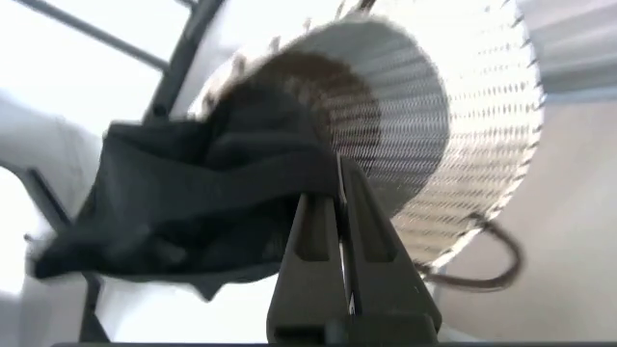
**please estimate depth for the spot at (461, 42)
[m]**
0.467 m

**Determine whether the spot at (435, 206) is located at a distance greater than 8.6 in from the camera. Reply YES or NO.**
YES

